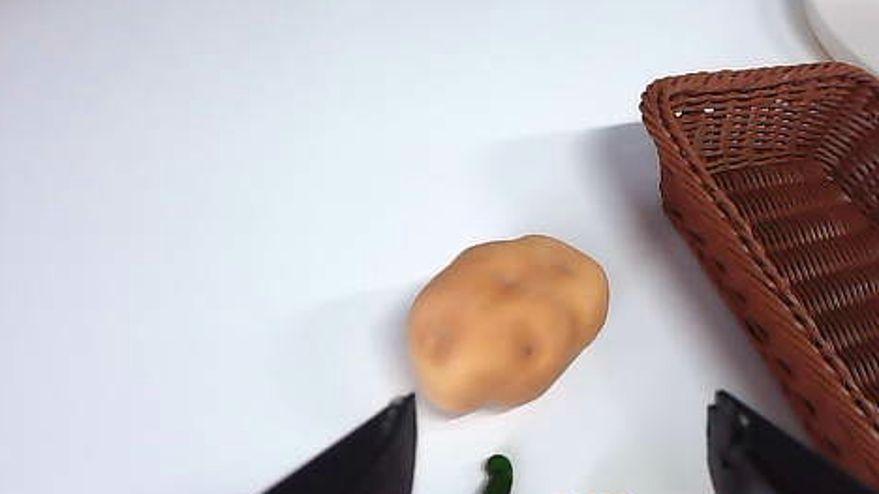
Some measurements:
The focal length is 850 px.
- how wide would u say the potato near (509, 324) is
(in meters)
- 0.064 m
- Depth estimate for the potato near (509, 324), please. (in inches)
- 13.0 in
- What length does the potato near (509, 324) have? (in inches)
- 3.5 in
